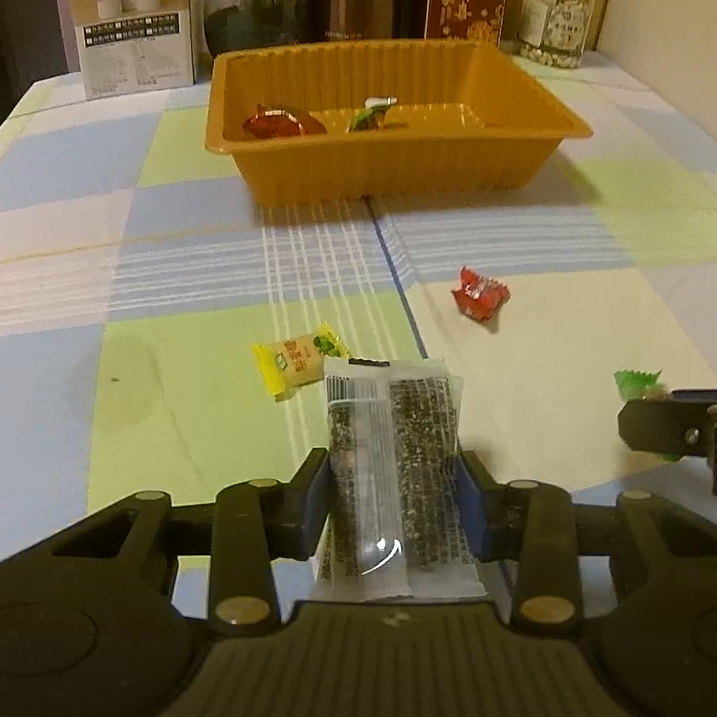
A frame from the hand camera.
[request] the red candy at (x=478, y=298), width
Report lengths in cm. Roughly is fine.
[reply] 3
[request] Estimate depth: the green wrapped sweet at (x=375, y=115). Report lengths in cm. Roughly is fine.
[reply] 41
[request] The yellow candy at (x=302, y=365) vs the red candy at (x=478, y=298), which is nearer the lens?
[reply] yellow candy
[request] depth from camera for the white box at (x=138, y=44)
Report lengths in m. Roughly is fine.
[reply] 0.45
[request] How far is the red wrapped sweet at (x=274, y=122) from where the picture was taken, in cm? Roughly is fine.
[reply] 39
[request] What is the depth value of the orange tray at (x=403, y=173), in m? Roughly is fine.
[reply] 0.35
